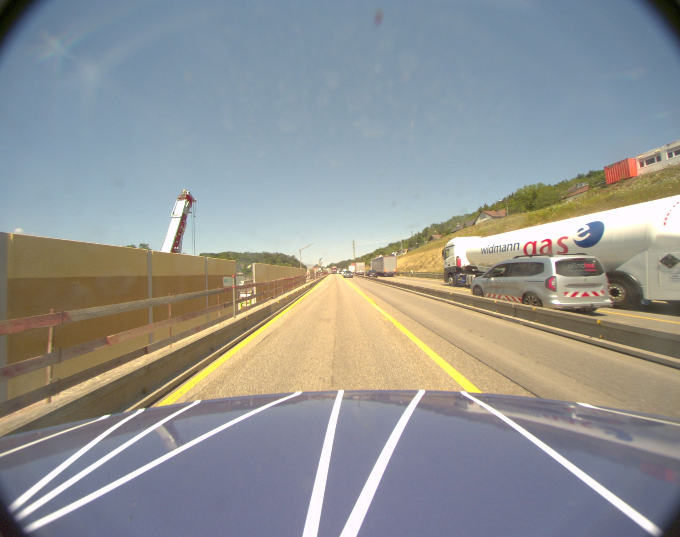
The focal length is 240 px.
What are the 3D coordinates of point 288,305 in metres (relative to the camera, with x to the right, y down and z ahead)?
(-2.43, 1.58, 11.10)

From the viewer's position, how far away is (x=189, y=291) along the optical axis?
14.3 meters

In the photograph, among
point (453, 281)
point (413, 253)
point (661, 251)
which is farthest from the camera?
point (413, 253)

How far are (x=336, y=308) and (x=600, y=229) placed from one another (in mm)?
9815

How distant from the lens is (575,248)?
8895mm

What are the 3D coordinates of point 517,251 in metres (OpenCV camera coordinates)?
(8.66, -0.96, 11.75)

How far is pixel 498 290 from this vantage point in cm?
880

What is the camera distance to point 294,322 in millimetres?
7897

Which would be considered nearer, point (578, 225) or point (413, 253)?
point (578, 225)

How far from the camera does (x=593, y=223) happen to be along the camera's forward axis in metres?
8.59

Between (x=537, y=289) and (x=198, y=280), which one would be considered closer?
(x=537, y=289)

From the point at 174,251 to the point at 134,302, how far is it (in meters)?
12.4

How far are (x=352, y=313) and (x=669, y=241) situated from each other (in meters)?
9.11

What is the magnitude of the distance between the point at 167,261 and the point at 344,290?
38.4 ft

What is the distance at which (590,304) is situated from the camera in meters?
5.80

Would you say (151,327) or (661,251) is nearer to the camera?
(661,251)

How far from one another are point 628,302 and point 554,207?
30112 millimetres

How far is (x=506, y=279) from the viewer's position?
835 centimetres

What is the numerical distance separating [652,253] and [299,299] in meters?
13.4

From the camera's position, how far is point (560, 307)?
6324 mm

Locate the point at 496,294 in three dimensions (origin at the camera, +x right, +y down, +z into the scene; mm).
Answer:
(5797, 868, 8911)

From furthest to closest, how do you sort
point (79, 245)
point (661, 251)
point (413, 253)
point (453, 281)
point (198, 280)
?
point (413, 253), point (453, 281), point (198, 280), point (79, 245), point (661, 251)

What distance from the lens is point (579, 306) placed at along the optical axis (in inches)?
232
